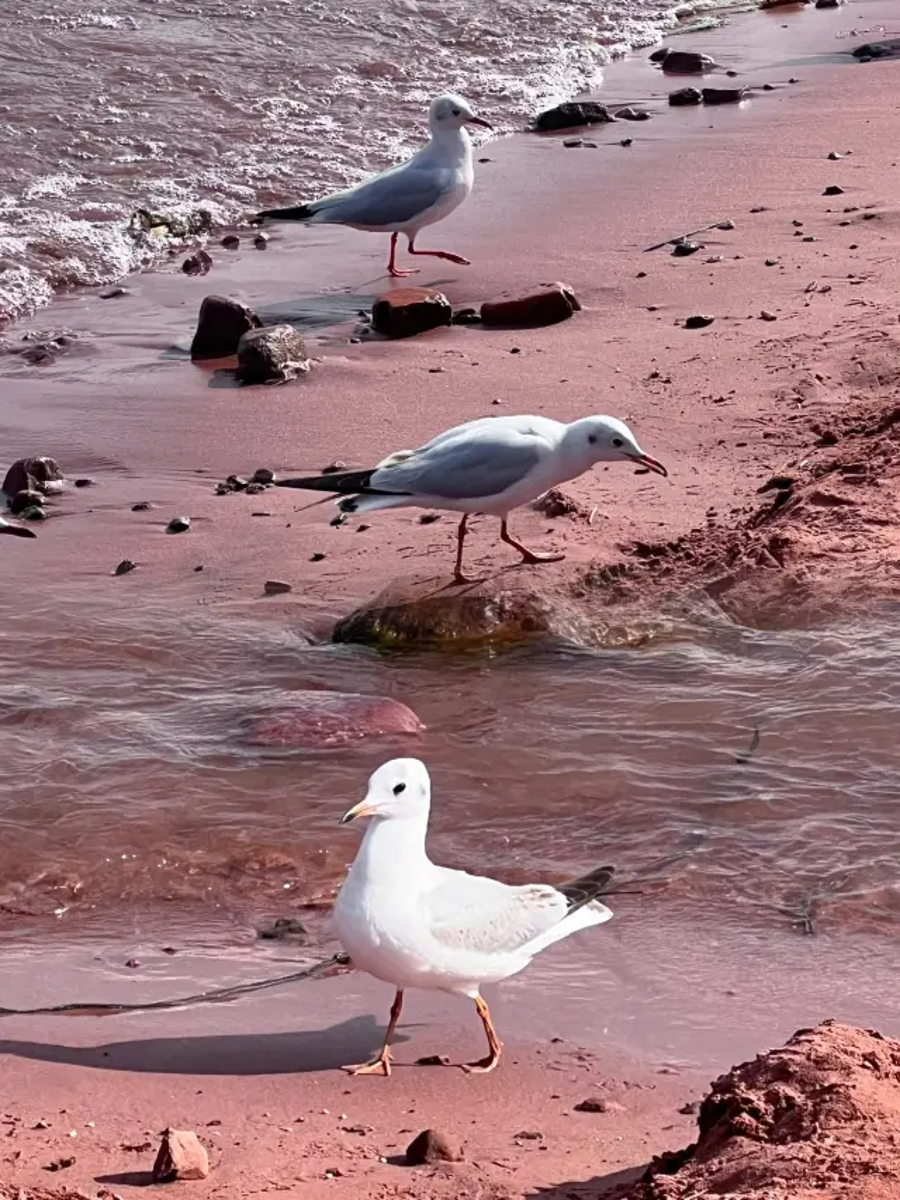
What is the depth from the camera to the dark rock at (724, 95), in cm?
1371.1
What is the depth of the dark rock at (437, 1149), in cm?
342.0
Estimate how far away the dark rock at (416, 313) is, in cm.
931.2
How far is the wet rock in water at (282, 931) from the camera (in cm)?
454.7
